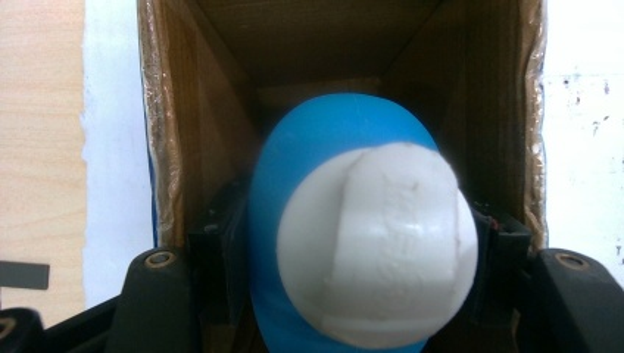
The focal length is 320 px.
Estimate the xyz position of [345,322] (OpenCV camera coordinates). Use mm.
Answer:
(6, 27, 58)

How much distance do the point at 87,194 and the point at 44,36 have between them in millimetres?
135

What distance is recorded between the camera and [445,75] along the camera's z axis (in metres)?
0.125

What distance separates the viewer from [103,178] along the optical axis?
25.3cm

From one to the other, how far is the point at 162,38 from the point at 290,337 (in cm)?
8.4

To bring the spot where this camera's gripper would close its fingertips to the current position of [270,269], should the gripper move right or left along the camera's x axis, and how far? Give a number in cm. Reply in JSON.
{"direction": "left", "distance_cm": 2.0}

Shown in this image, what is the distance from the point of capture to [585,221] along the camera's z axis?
0.809ft

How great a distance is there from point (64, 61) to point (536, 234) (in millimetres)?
333

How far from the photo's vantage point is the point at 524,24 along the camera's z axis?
81 millimetres

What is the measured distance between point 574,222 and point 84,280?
0.396 m

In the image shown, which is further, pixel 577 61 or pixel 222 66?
pixel 577 61

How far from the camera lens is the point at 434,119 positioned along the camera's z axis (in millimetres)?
125

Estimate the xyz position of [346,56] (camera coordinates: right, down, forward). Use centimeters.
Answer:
(1.9, -6.8, 18.1)

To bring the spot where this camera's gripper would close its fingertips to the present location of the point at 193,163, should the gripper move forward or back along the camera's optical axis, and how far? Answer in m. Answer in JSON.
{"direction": "back", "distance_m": 0.025}

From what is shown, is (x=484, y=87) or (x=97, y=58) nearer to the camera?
(x=484, y=87)

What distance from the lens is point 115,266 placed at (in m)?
0.256

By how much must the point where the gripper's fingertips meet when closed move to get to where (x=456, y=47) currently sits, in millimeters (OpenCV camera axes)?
(43, -54, 2)

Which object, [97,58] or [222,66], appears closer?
[222,66]

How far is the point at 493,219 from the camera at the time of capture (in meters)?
0.072

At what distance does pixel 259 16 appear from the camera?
122mm

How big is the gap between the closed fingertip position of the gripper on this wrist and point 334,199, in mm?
53

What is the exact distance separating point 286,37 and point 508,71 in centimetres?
9.4

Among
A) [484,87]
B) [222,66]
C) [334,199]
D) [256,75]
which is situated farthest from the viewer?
[256,75]

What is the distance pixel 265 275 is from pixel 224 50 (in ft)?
0.352

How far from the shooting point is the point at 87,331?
6.1 centimetres

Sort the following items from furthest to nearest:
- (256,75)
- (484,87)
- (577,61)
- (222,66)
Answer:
1. (577,61)
2. (256,75)
3. (222,66)
4. (484,87)

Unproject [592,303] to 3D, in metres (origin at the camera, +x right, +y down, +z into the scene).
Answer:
(0.048, 0.022, 0.055)
